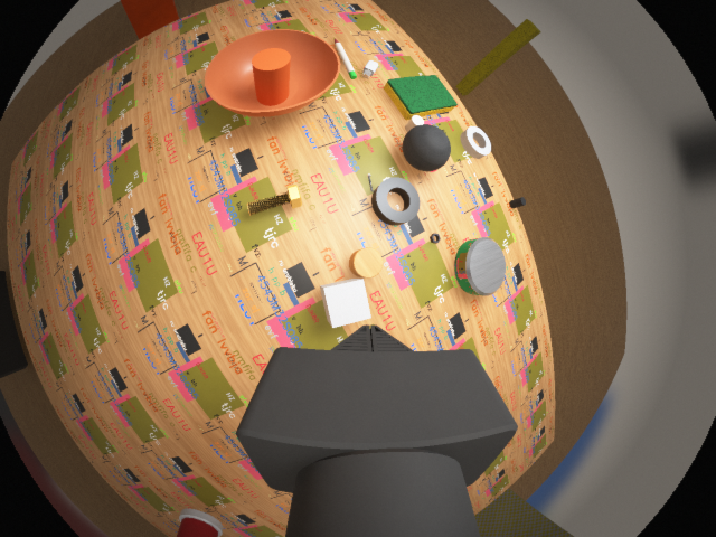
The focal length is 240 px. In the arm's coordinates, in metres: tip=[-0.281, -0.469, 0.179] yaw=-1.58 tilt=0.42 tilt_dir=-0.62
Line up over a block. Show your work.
Block: pixel (345, 302)
Where the gripper would land: (345, 312)
Error right in the picture ≈ -0.001 m
Error up in the picture ≈ 0.011 m
Picture right, in the arm's axes = (cos(yaw), sin(yaw)) = (cos(-1.58), sin(-1.58)) = (-0.009, -1.000)
Picture up, in the arm's axes = (-sin(yaw), cos(yaw)) = (1.000, -0.009)
Move = error right · picture right + error up · picture up = -0.001 · (-0.009, -1.000) + 0.011 · (1.000, -0.009) = (0.011, 0.001) m
Target = tip + move = (-0.281, -0.469) + (0.011, 0.001) = (-0.270, -0.468) m
Distance to move = √(0.011² + 0.001²) = 0.011 m
Lined up already (within 0.02 m)? 0.011 < 0.02, so yes
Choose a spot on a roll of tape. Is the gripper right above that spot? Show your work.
Roll of tape: pixel (406, 197)
Where the gripper would land: (345, 312)
Error right in the picture ≈ 0.083 m
Error up in the picture ≈ 0.144 m
Picture right, in the arm's axes = (cos(yaw), sin(yaw)) = (cos(-1.58), sin(-1.58)) = (-0.009, -1.000)
Picture up, in the arm's axes = (-sin(yaw), cos(yaw)) = (1.000, -0.009)
Move = error right · picture right + error up · picture up = 0.083 · (-0.009, -1.000) + 0.144 · (1.000, -0.009) = (0.143, -0.084) m
Target = tip + move = (-0.281, -0.469) + (0.143, -0.084) = (-0.138, -0.553) m
Distance to move = √(0.143² + (-0.084)²) = 0.166 m
Lined up (within 0.02 m)? 0.166 ≥ 0.02, so no
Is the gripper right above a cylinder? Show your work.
Cylinder: pixel (366, 263)
Where the gripper would land: (345, 312)
Error right in the picture ≈ 0.026 m
Error up in the picture ≈ 0.053 m
Picture right, in the arm's axes = (cos(yaw), sin(yaw)) = (cos(-1.58), sin(-1.58)) = (-0.009, -1.000)
Picture up, in the arm's axes = (-sin(yaw), cos(yaw)) = (1.000, -0.009)
Move = error right · picture right + error up · picture up = 0.026 · (-0.009, -1.000) + 0.053 · (1.000, -0.009) = (0.053, -0.026) m
Target = tip + move = (-0.281, -0.469) + (0.053, -0.026) = (-0.228, -0.495) m
Distance to move = √(0.053² + (-0.026)²) = 0.059 m
Lined up (within 0.02 m)? 0.059 ≥ 0.02, so no
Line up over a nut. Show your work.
Nut: pixel (432, 238)
Where the gripper would land: (345, 312)
Error right in the picture ≈ 0.125 m
Error up in the picture ≈ 0.092 m
Picture right, in the arm's axes = (cos(yaw), sin(yaw)) = (cos(-1.58), sin(-1.58)) = (-0.009, -1.000)
Picture up, in the arm's axes = (-sin(yaw), cos(yaw)) = (1.000, -0.009)
Move = error right · picture right + error up · picture up = 0.125 · (-0.009, -1.000) + 0.092 · (1.000, -0.009) = (0.091, -0.126) m
Target = tip + move = (-0.281, -0.469) + (0.091, -0.126) = (-0.190, -0.595) m
Distance to move = √(0.091² + (-0.126)²) = 0.155 m
Lined up already (within 0.02 m)? 0.155 ≥ 0.02, so no
